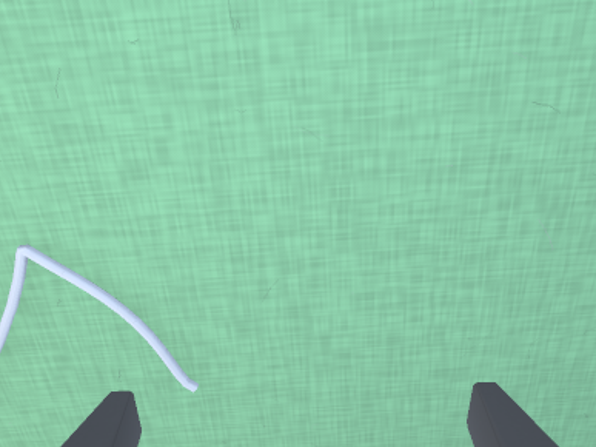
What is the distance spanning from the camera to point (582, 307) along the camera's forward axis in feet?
0.76

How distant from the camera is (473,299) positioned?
8.95 inches

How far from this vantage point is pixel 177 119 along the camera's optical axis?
185mm

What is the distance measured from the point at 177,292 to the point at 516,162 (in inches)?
5.57

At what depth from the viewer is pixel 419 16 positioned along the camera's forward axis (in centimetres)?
17.0

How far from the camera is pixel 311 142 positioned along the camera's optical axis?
0.626 ft

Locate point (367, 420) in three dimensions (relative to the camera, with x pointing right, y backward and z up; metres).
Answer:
(0.033, -0.261, -0.094)

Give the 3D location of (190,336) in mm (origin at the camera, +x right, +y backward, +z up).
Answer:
(-46, -233, -48)

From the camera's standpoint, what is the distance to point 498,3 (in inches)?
6.66

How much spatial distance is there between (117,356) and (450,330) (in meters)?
0.15

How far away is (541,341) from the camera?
9.45 inches

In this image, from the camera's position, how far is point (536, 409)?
0.26 meters

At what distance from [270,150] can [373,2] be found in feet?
0.20

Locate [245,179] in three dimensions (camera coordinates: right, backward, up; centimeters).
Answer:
(-1.9, -19.7, 1.6)

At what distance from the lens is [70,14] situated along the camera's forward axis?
0.17 m
